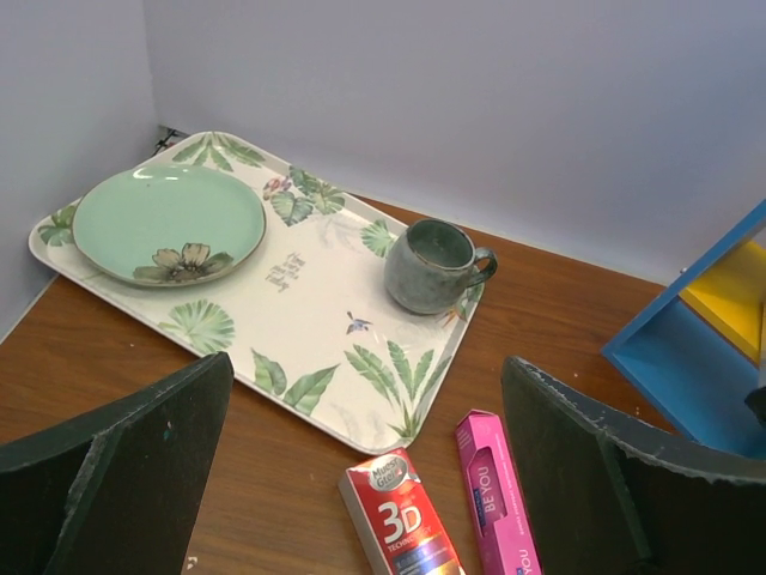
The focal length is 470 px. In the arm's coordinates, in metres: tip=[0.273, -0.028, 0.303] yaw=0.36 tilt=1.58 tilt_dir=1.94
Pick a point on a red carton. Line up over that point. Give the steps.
Red carton: pixel (400, 530)
Going straight down, the gripper lands at: (285, 568)
Offset right in the image ≈ 0.083 m
Offset up in the image ≈ 0.023 m
Image right, in the arm's axes = (cos(yaw), sin(yaw)) = (cos(0.36), sin(0.36)) = (0.936, 0.352)
Image up, in the arm's axes = (-sin(yaw), cos(yaw)) = (-0.352, 0.936)
Move = offset right × image right + offset up × image up = 0.083 × (0.936, 0.352) + 0.023 × (-0.352, 0.936) = (0.070, 0.051) m
New position = tip + move = (0.273, -0.028) + (0.070, 0.051) = (0.343, 0.023) m
Distance to move = √(0.070² + 0.051²) = 0.087 m
Lined up to begin with (within 0.02 m)? 0.087 ≥ 0.02, so no
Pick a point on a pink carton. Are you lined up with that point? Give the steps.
Pink carton: pixel (506, 545)
Going straight down, the gripper lands at: (285, 568)
Offset right in the image ≈ 0.173 m
Offset up in the image ≈ 0.018 m
Image right, in the arm's axes = (cos(yaw), sin(yaw)) = (cos(0.36), sin(0.36)) = (0.936, 0.352)
Image up, in the arm's axes = (-sin(yaw), cos(yaw)) = (-0.352, 0.936)
Move = offset right × image right + offset up × image up = 0.173 × (0.936, 0.352) + 0.018 × (-0.352, 0.936) = (0.156, 0.078) m
New position = tip + move = (0.273, -0.028) + (0.156, 0.078) = (0.429, 0.050) m
Distance to move = √(0.156² + 0.078²) = 0.174 m
Lined up (within 0.02 m)? 0.174 ≥ 0.02, so no
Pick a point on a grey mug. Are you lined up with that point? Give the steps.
Grey mug: pixel (432, 260)
Going straight down, the gripper lands at: (285, 568)
Offset right in the image ≈ 0.118 m
Offset up in the image ≈ 0.304 m
Image right, in the arm's axes = (cos(yaw), sin(yaw)) = (cos(0.36), sin(0.36)) = (0.936, 0.352)
Image up, in the arm's axes = (-sin(yaw), cos(yaw)) = (-0.352, 0.936)
Move = offset right × image right + offset up × image up = 0.118 × (0.936, 0.352) + 0.304 × (-0.352, 0.936) = (0.003, 0.326) m
New position = tip + move = (0.273, -0.028) + (0.003, 0.326) = (0.276, 0.298) m
Distance to move = √(0.003² + 0.326²) = 0.326 m
Lined up (within 0.02 m)? 0.326 ≥ 0.02, so no
